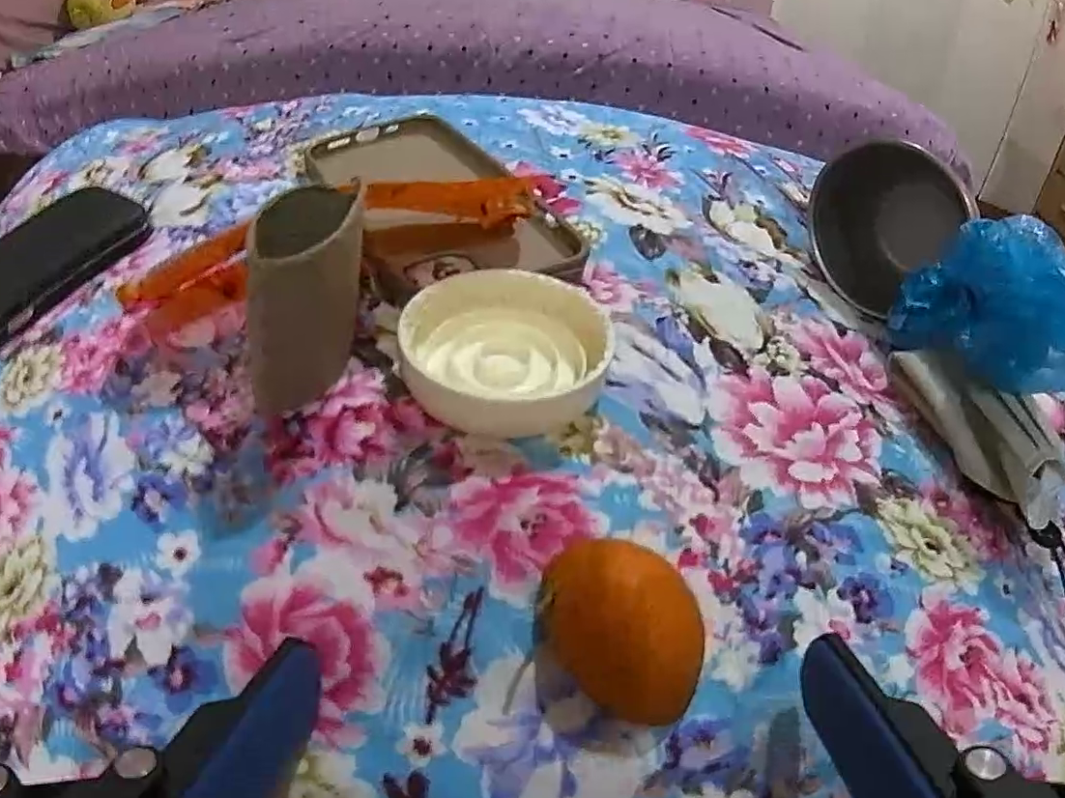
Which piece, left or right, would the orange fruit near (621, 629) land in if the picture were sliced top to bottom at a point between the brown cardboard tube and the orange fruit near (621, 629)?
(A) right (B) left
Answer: (A) right
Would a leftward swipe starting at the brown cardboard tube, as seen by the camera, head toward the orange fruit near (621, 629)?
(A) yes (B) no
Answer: (B) no
